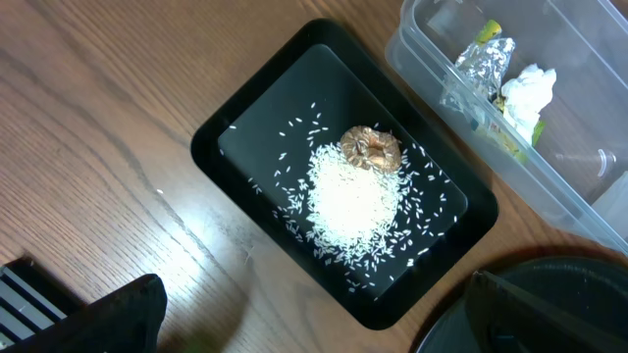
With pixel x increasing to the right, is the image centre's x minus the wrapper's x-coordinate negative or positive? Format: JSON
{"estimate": "negative"}
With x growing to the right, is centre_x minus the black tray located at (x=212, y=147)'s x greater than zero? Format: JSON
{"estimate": "yes"}
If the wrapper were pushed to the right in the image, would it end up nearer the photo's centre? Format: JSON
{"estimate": "no"}
